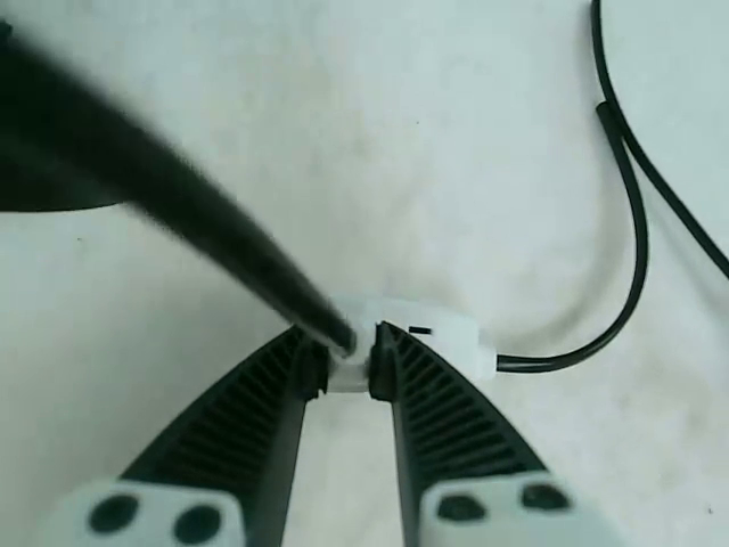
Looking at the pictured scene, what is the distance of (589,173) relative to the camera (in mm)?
185

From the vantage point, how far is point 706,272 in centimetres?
18.2

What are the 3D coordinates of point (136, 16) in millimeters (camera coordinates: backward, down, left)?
(-177, -88, 83)

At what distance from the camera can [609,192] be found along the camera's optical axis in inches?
7.27

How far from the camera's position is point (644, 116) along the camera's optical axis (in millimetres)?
193

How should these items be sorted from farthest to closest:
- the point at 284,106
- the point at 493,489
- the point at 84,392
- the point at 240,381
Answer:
the point at 284,106 > the point at 84,392 > the point at 240,381 > the point at 493,489

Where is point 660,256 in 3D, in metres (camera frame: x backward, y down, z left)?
(-0.181, -0.006, -0.099)

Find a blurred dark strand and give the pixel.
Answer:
[172,194]

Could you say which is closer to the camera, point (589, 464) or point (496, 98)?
point (589, 464)

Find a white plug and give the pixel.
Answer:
(439,335)

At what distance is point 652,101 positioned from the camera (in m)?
0.195

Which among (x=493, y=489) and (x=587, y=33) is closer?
(x=493, y=489)

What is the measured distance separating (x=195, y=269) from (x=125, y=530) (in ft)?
0.333

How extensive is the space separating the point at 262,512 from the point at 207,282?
0.093 m

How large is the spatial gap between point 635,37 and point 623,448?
153 millimetres

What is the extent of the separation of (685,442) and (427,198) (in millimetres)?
116

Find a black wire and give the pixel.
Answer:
(570, 357)

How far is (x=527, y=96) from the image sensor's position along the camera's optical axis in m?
0.189

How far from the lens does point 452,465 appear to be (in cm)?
8.6

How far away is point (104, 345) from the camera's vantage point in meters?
0.154
